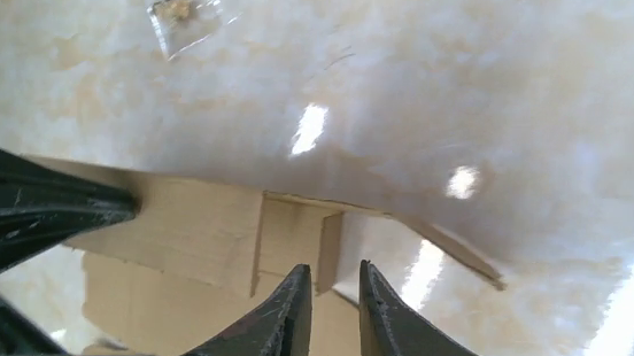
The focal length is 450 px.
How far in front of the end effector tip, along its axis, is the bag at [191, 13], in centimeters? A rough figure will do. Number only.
23
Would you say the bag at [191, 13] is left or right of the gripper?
left
